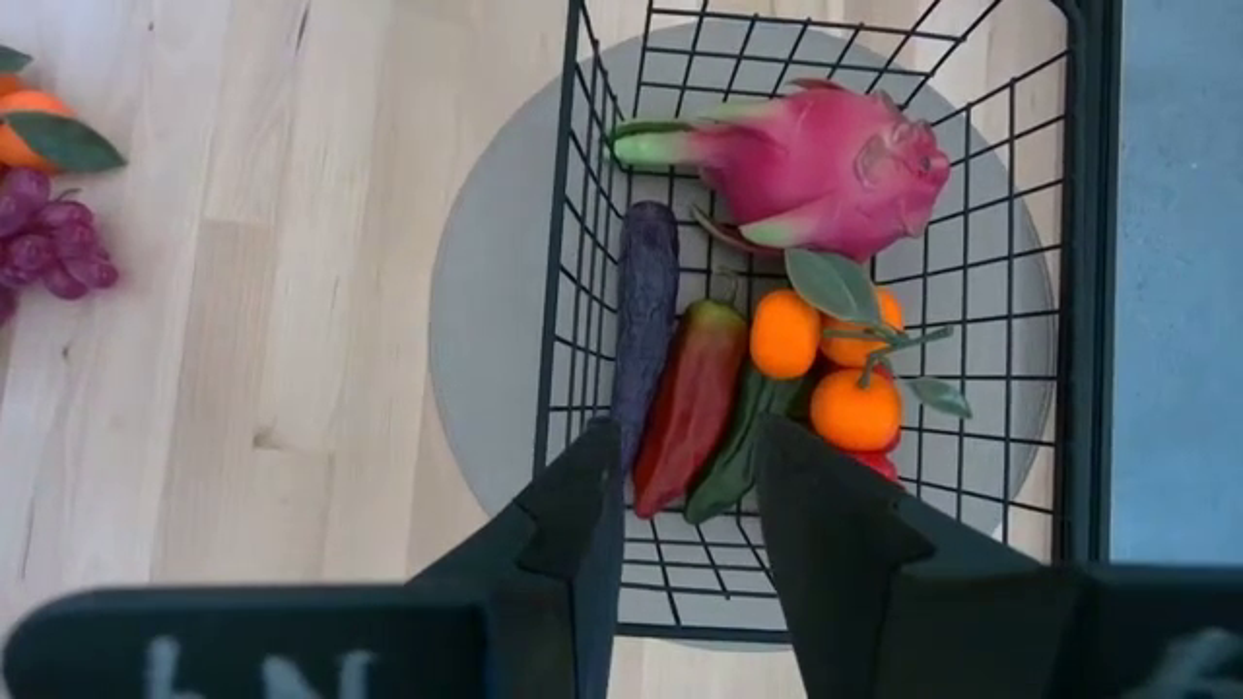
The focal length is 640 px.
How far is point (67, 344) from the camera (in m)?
0.364
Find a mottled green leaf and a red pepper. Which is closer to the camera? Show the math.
Mottled green leaf: at (830, 282), depth ~ 29.6 cm
Red pepper: at (692, 406), depth ~ 34.0 cm
Comparison: 29.6 < 34.0
Answer: mottled green leaf
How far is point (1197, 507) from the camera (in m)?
0.375
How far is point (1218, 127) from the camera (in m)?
0.398
